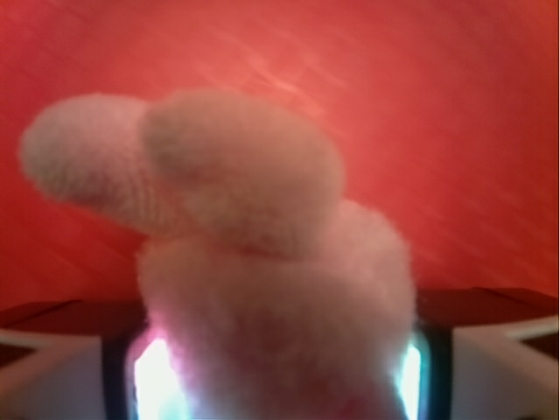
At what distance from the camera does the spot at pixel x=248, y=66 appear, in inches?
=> Roughly 2.5 in.
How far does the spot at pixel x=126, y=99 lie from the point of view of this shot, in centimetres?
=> Roughly 6.1 cm.
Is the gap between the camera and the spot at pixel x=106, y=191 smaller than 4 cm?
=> No.
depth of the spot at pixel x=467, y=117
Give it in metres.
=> Roughly 0.072 m.
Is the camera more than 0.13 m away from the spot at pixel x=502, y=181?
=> No.
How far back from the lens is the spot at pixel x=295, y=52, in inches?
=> Roughly 2.6 in.
